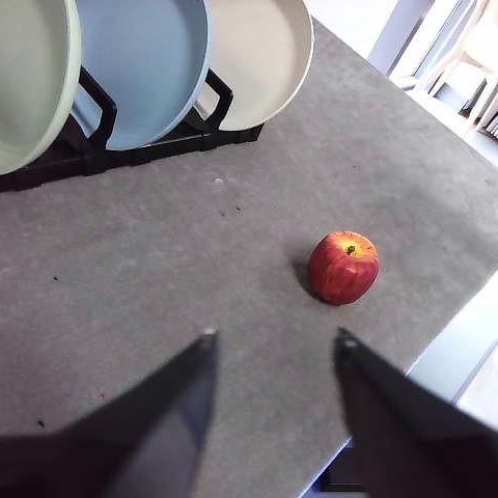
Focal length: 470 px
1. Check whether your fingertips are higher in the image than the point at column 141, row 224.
no
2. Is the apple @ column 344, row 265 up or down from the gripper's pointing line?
down
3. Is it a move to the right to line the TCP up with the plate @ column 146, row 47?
no
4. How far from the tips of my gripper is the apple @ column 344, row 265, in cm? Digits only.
33.3
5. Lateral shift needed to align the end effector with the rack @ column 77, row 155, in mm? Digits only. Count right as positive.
-200
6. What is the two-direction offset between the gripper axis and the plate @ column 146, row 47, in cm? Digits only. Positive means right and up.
[-13.4, 9.7]
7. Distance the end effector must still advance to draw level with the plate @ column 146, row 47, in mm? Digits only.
415
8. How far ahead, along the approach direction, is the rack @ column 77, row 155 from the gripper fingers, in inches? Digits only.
14.2
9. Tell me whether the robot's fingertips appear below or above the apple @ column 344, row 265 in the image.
below
